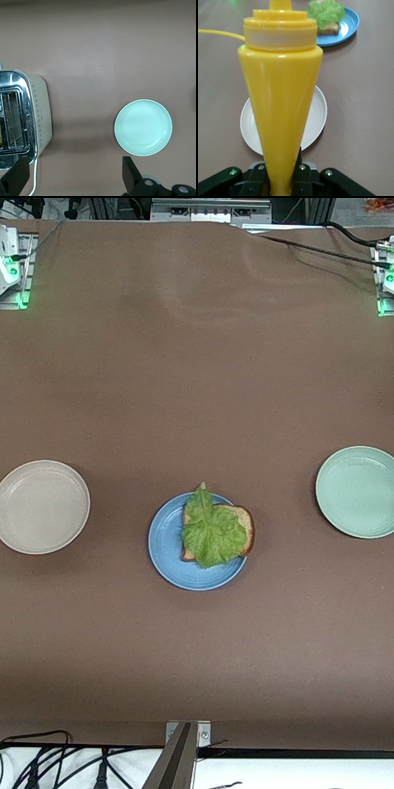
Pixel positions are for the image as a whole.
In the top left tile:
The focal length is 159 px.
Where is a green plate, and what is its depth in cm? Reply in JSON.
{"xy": [143, 127], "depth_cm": 55.8}
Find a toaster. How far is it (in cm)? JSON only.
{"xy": [42, 118], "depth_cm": 44.8}
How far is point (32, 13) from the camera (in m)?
0.542
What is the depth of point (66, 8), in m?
0.540
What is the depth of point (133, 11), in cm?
53.8
